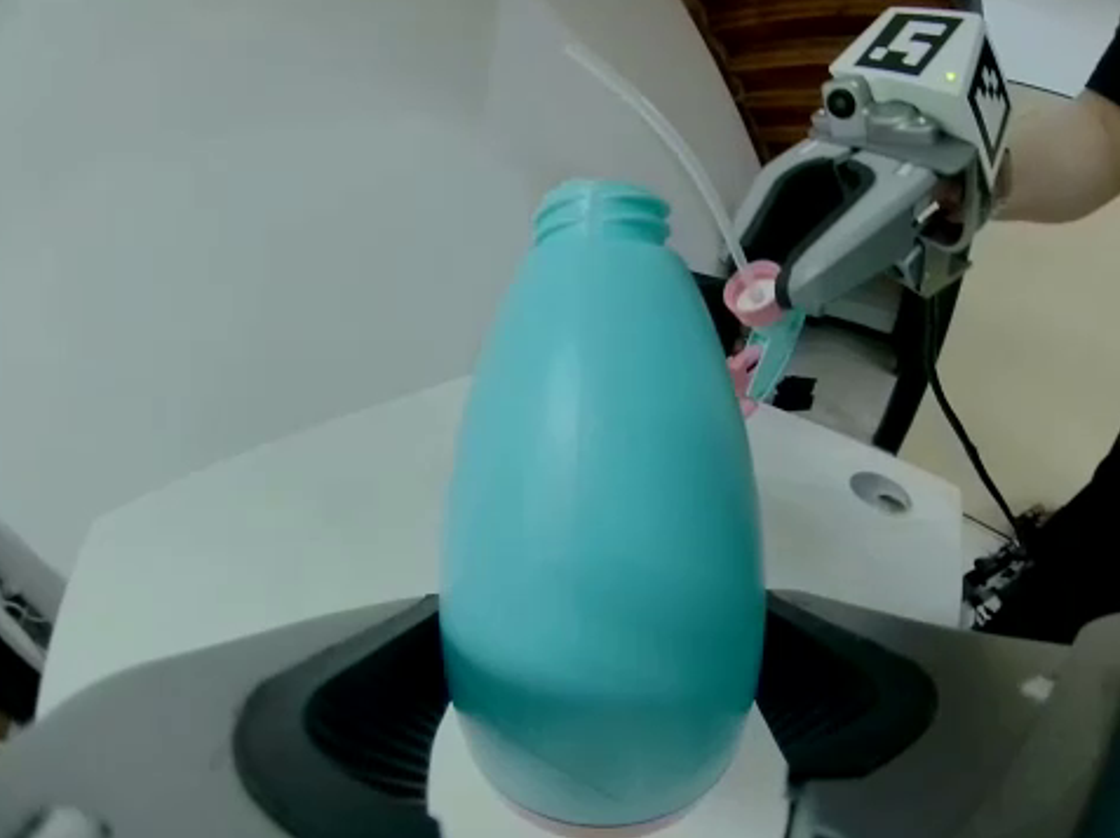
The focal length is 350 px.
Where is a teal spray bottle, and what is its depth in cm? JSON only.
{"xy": [599, 541], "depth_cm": 5.3}
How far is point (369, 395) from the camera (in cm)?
95.3
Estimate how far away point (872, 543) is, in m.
0.24
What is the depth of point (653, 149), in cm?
130.6
